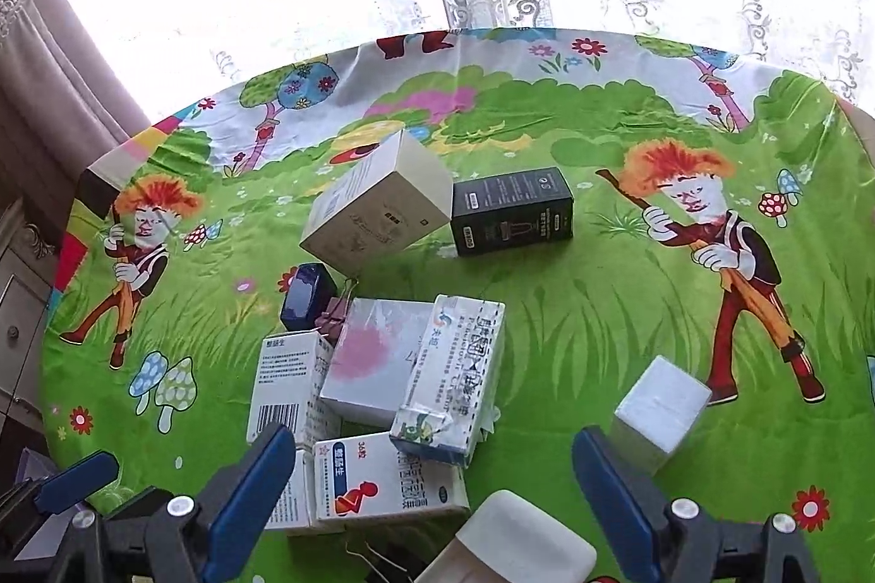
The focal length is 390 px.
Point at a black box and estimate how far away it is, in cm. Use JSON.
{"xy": [514, 210], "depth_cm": 23.8}
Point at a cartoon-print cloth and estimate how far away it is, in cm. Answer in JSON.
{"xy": [767, 269], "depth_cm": 21.1}
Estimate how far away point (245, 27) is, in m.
0.448
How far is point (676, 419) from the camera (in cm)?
14.1
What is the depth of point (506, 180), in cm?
25.2
